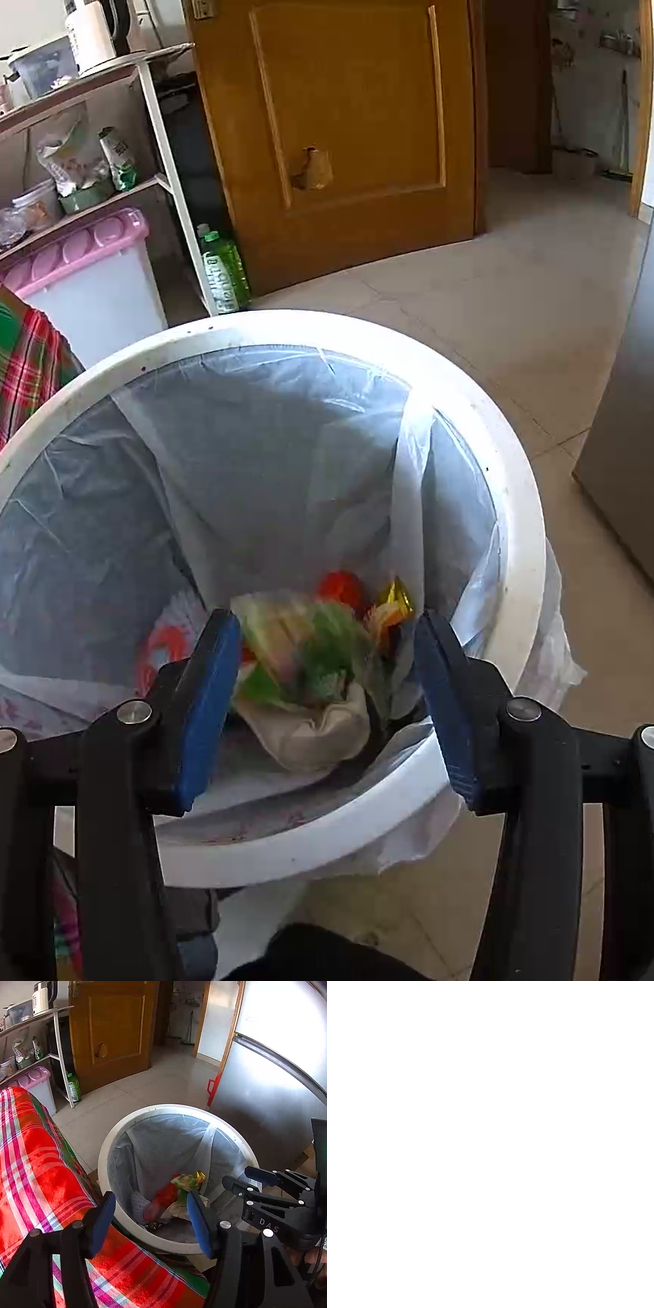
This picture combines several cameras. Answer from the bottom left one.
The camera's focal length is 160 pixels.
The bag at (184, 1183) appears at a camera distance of 32.8 cm.
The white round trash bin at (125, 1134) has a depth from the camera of 24.0 cm.
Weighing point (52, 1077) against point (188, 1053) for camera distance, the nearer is point (52, 1077).
